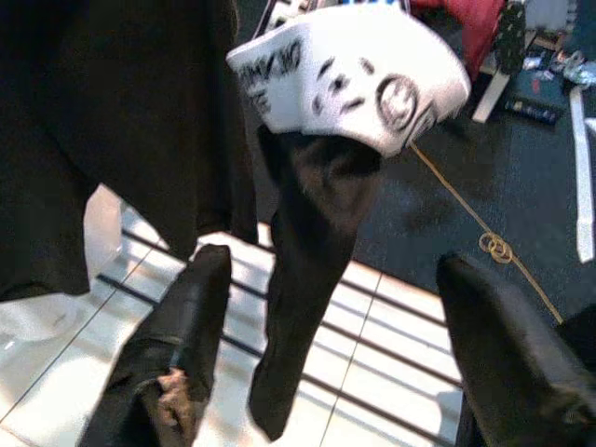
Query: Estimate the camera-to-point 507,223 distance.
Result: 1046 mm.
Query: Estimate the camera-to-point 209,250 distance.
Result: 95 mm.
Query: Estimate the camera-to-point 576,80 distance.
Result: 1417 mm.
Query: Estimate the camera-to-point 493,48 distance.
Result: 1014 mm.
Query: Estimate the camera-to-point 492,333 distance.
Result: 74 mm.
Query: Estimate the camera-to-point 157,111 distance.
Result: 387 mm.
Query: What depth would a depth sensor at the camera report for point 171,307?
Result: 72 mm.
